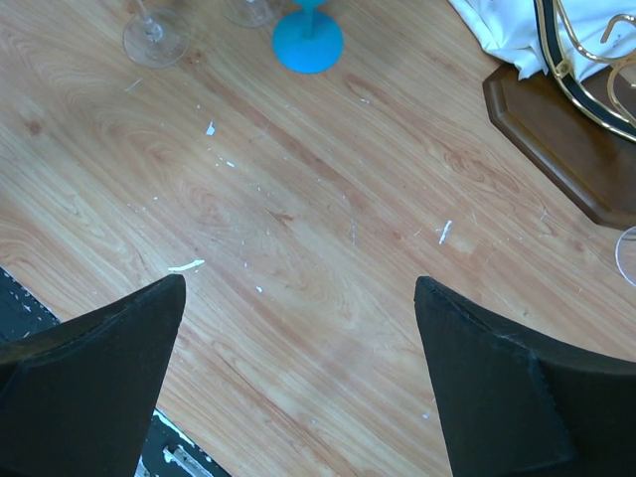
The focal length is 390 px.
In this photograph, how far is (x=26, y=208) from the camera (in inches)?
14.36

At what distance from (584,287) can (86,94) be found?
1.738ft

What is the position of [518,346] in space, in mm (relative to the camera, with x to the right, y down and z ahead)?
(43, 23, 81)

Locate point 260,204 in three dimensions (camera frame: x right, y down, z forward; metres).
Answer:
(-0.052, -0.031, 0.374)

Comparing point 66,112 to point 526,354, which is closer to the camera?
point 526,354

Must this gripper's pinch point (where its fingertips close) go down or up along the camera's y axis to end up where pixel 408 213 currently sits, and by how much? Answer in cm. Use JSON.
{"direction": "up", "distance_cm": 4.2}

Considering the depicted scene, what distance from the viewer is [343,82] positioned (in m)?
0.40

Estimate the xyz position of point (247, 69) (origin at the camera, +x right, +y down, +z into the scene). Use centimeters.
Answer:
(-7.0, -17.3, 39.9)

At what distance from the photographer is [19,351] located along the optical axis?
0.08 meters

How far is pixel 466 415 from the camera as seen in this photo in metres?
0.10

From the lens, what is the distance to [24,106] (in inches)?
15.05

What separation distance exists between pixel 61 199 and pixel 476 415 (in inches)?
15.81

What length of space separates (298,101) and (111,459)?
0.36 metres

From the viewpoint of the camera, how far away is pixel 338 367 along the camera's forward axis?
35.0 cm

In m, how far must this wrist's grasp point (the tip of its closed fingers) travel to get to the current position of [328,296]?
0.22

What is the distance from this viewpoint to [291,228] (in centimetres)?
37.1

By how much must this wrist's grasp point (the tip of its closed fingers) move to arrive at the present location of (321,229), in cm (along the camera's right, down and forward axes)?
(1.3, -2.6, 22.3)

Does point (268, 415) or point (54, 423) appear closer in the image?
point (54, 423)

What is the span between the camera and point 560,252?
0.38m

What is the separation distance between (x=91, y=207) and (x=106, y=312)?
12.26 inches

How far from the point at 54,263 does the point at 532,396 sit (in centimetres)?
40.2

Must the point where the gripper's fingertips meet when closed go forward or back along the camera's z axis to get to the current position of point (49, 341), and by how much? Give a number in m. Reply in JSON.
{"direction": "back", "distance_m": 0.066}

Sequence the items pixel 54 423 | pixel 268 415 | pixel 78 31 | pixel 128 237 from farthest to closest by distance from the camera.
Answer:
pixel 78 31
pixel 128 237
pixel 268 415
pixel 54 423

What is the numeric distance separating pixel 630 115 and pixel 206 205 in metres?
0.41

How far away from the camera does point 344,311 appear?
0.36 meters

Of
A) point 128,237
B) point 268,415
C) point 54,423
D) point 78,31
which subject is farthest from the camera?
point 78,31

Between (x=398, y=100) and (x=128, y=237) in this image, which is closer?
(x=128, y=237)
